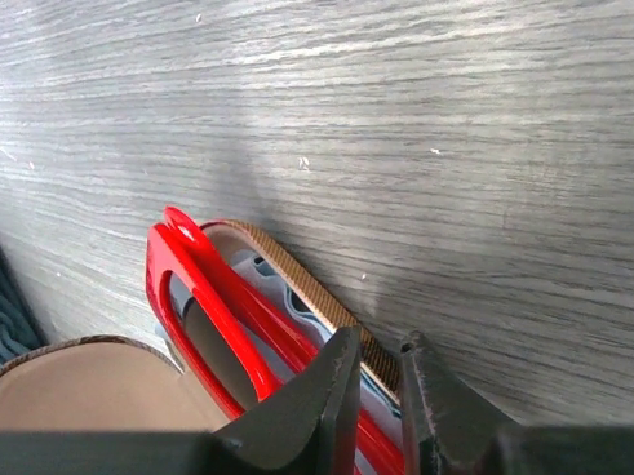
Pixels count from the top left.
depth from camera for the point at (439, 107)
Tell me briefly.
=> It's roughly 4.7 inches from the lens.
Give me the depth of the point at (18, 98). Tell me briefly.
=> It's about 11.9 inches away.
How far off is the point at (112, 234) from whoever took this picture? Tell me briefly.
=> That's 10.9 inches.
Looking at this photo, what's the depth of the point at (495, 211)? Tell me briefly.
=> 4.6 inches or so.
I want to know how far the point at (531, 421) is from the camera. Tell me briefly.
=> About 5.0 inches.
How far does the camera sit from the point at (549, 173)? Tell me briefly.
=> The camera is 4.1 inches from the point at (549, 173).
The point at (355, 362) is how far from the camera? Tell me briefly.
=> Estimated at 4.8 inches.
What's the 3D distance the point at (112, 234) to the point at (439, 107)? Tell me briefly.
=> Close to 7.9 inches.
